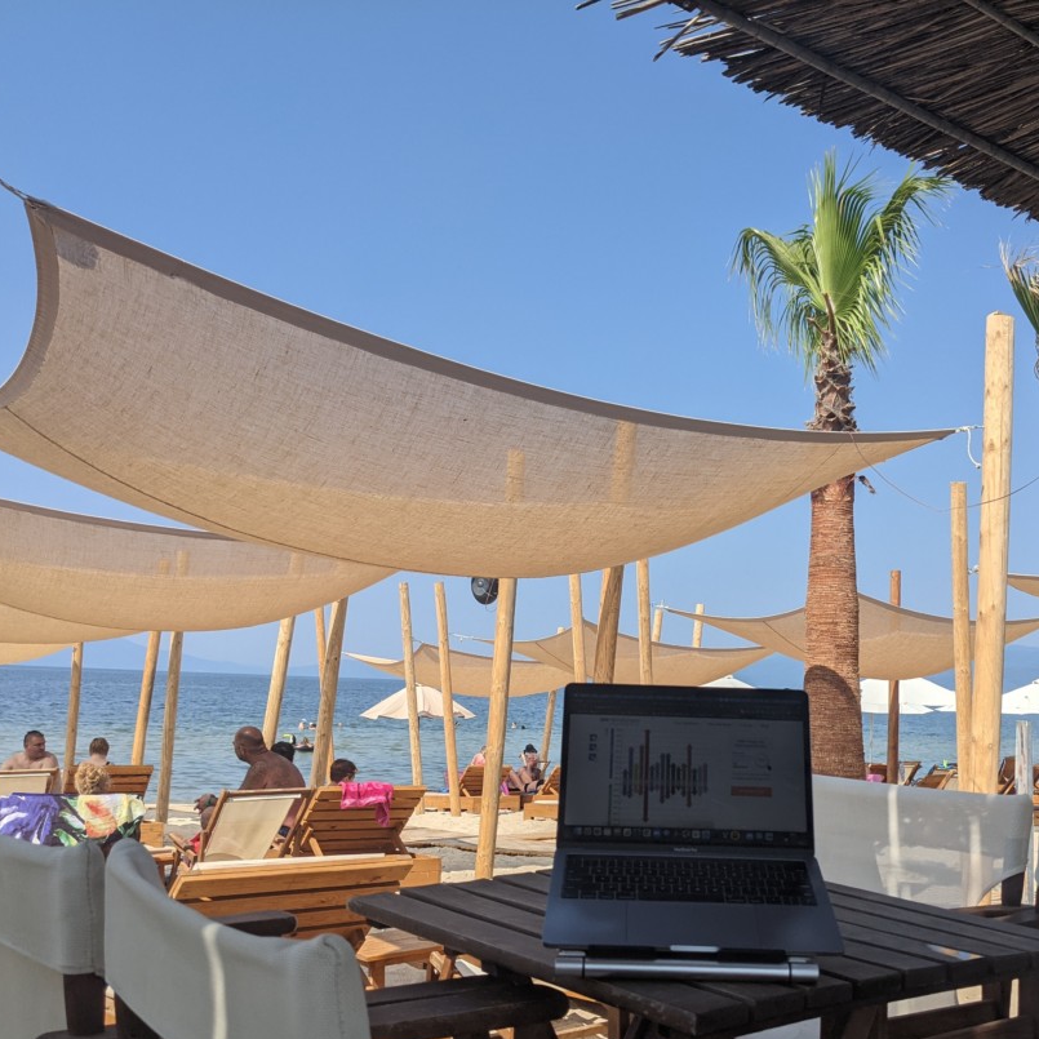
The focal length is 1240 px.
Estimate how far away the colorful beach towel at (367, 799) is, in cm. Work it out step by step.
Edges: (340, 802), (392, 802)
Actual size ≈ 25.1 cm
Size in the image = 392 − 340 = 52 px
Distance from the camera = focal length × actual size / size in the image = 1240 × 25.1 / 52 = 598.5 cm
